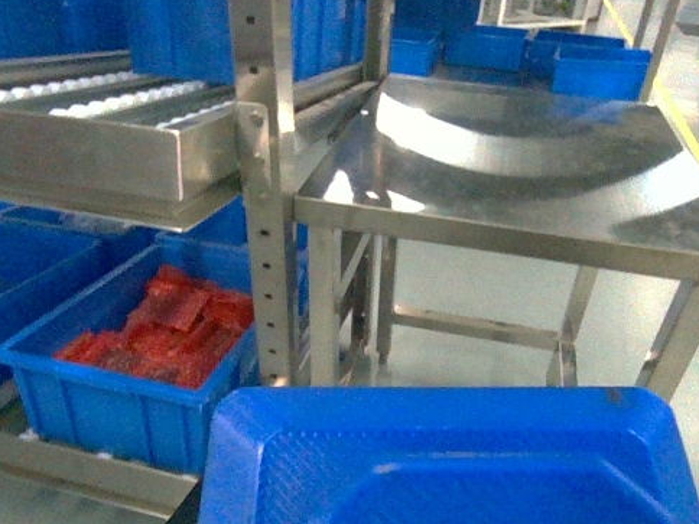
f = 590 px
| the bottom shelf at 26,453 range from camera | 92.2 cm |
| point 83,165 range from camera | 59.4 cm |
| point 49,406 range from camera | 90.6 cm |
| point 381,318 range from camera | 155.3 cm |
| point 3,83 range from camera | 92.6 cm |
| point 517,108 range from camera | 111.6 cm |
